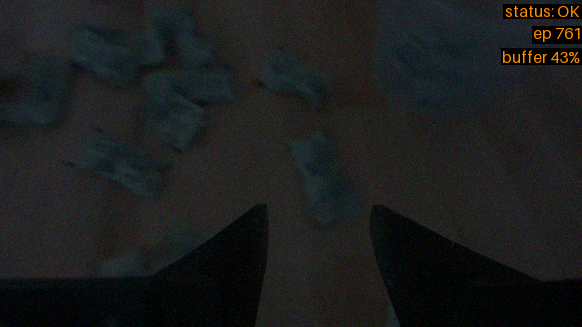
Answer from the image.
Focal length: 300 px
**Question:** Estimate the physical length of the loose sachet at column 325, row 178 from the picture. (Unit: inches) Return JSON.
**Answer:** {"answer_in": 2.0}

